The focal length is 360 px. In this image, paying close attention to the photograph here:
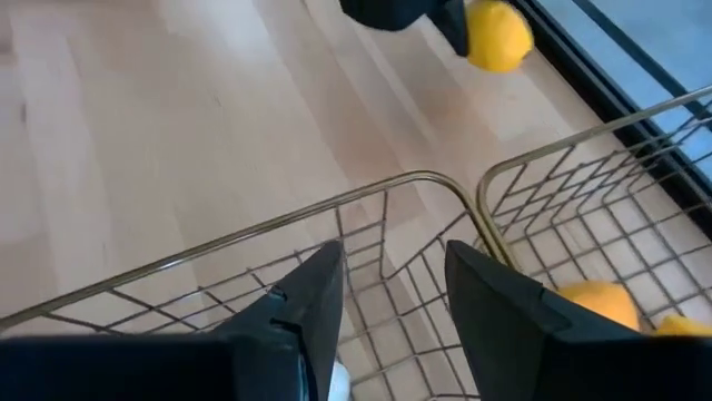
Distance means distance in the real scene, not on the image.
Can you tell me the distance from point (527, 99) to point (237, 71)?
0.285 metres

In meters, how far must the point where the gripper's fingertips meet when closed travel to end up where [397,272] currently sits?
0.178

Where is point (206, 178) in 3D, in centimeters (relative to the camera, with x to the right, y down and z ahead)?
(-12.8, -1.7, 31.1)

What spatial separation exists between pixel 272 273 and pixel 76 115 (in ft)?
0.796

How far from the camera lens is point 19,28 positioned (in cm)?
37.3

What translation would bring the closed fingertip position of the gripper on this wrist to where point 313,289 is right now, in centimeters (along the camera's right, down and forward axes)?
(-1.9, 0.0, -3.4)

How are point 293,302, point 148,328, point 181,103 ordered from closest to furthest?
point 293,302 < point 148,328 < point 181,103

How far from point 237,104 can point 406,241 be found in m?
0.202

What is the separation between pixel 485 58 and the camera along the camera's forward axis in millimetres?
308

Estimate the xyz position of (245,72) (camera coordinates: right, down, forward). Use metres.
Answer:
(-0.108, -0.124, 0.356)

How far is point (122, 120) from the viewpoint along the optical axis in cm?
33.2

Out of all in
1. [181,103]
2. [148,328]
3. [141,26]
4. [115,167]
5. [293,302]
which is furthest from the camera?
[141,26]

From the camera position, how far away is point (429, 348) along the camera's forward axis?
26.4 cm

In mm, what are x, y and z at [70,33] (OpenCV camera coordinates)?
(-294, -170, 371)

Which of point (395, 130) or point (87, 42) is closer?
point (395, 130)

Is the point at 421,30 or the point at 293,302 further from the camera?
the point at 421,30

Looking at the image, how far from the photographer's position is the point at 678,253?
29.4cm

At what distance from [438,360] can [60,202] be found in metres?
0.330

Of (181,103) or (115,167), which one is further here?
(181,103)

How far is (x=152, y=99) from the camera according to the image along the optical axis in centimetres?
34.2

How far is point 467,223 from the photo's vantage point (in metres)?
0.302

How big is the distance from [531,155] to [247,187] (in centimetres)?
22.0

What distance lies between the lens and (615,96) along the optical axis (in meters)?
0.332

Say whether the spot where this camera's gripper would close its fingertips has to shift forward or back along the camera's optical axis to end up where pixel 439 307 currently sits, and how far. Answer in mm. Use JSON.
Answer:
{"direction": "forward", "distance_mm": 166}

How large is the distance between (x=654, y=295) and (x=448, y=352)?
0.561 feet

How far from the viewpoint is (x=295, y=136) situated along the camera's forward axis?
1.081ft

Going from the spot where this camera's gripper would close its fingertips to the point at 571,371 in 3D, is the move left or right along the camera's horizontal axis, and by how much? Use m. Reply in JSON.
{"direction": "right", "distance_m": 0.021}
